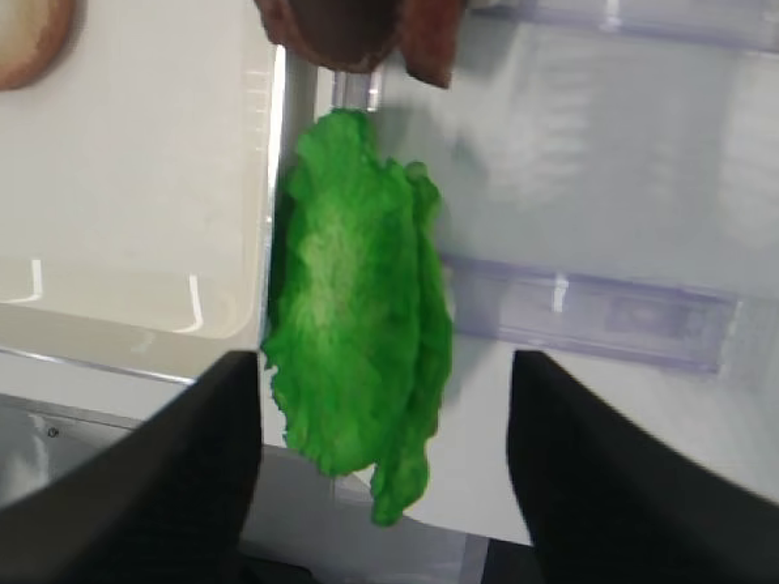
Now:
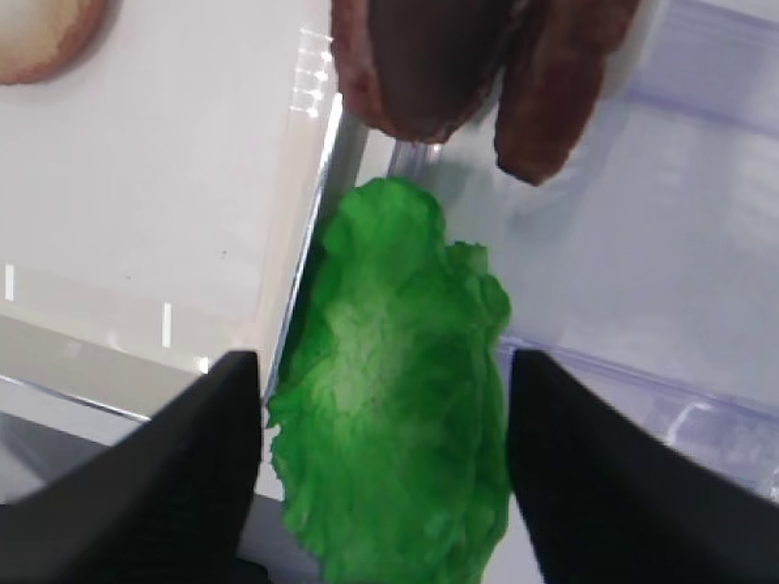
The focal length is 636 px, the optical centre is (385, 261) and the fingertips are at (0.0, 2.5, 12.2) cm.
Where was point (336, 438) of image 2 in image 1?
[319, 353]
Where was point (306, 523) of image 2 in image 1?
[306, 436]
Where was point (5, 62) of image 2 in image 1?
out of view
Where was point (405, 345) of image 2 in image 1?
[357, 245]
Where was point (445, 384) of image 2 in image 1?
[389, 264]
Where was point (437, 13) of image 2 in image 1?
out of view
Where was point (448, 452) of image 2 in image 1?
[397, 316]
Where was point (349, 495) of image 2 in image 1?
[335, 395]
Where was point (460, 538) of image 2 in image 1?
[415, 385]
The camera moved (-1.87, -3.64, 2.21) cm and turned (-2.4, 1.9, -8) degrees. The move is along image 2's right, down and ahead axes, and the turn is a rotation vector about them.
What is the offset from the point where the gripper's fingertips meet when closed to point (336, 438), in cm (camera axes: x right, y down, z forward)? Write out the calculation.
Same point in image 1: (319, 353)
Lens distortion: small
Corrected for the turn = (319, 353) rotated by (2.4, -1.9, 8) degrees = (288, 315)
Parallax in y = 315 - 438 = -123 px
Pixels from centre = 315 - 261 = 54 px
Depth = (focal length * move down - pixels from centre * move ahead) / parallax = (636 * (-3.64) - 54 * 2.21) / (-123) = (-2315.04 - 119.34) / (-123) = -2434.38 / (-123) = 19.8 cm
Right of the camera = (x - centre x) * depth / focal length = (336 - 385) * 19.8 / 636 = -1.5 cm
Down from the camera = (y - centre y) * depth / focal length = (438 - 261) * 19.8 / 636 = 5.5 cm
From the fingertips = (right, down, depth) - fingertips = (-1.5, 5.5, 19.8) - (0.0, 2.5, 12.2) = (-1.5, 3.0, 7.6) cm
Between the fingers? no
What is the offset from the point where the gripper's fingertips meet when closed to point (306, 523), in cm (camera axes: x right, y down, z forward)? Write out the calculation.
Same point in image 1: (306, 436)
Lens distortion: small
Corrected for the turn = (306, 436) rotated by (2.4, -1.9, 8) degrees = (264, 395)
Parallax in y = 395 - 523 = -128 px
Pixels from centre = 395 - 261 = 134 px
Depth = (focal length * move down - pixels from centre * move ahead) / parallax = (636 * (-3.64) - 134 * 2.21) / (-128) = (-2315.04 - 296.14) / (-128) = -2611.18 / (-128) = 20.4 cm
Right of the camera = (x - centre x) * depth / focal length = (306 - 385) * 20.4 / 636 = -2.5 cm
Down from the camera = (y - centre y) * depth / focal length = (523 - 261) * 20.4 / 636 = 8.4 cm
From the fingertips = (right, down, depth) - fingertips = (-2.5, 8.4, 20.4) - (0.0, 2.5, 12.2) = (-2.5, 5.9, 8.2) cm
Between the fingers? no
